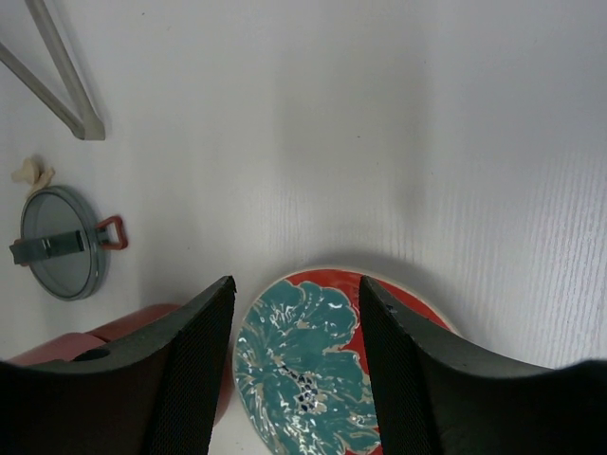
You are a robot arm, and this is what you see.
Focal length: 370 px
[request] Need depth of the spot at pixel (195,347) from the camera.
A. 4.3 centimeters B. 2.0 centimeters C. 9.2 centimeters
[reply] C.
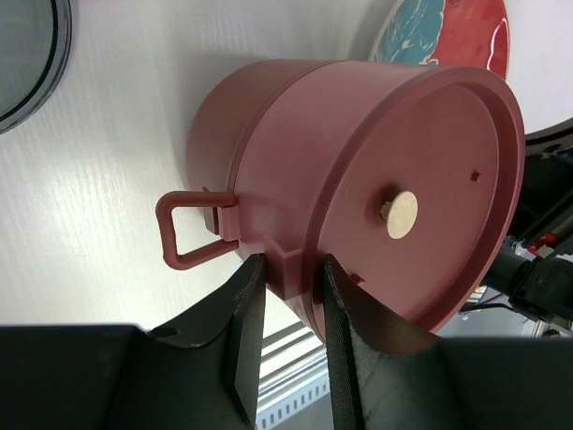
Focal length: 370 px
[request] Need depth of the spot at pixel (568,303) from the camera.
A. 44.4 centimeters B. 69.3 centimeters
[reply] A.
